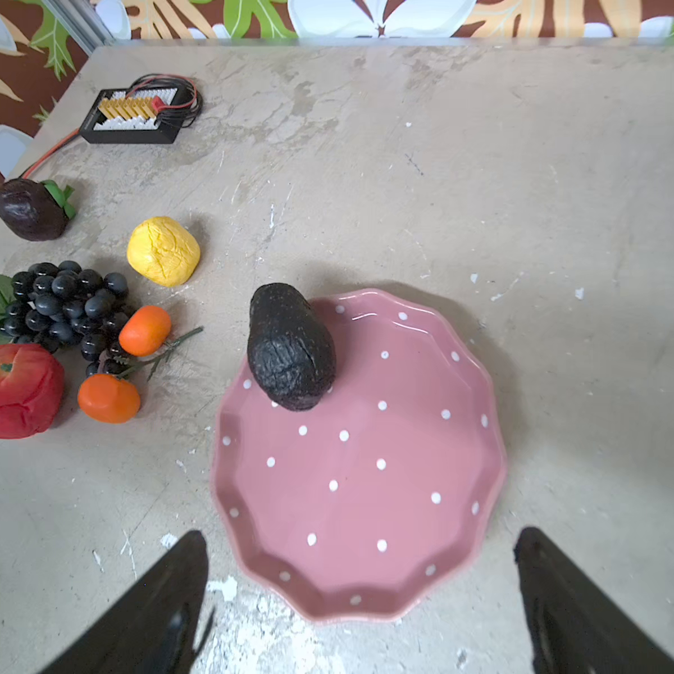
Q1. If the dark bumpy plastic avocado at column 290, row 342 drifted to the right in the image, would it gain clearance from the red apple at column 5, row 394?
A1. Yes.

Q2. If the image were rotated 180 degrees in its own plane, which side of the dark bumpy plastic avocado at column 290, row 342 would the red apple at column 5, row 394 be on, right or left?
A2. Right.

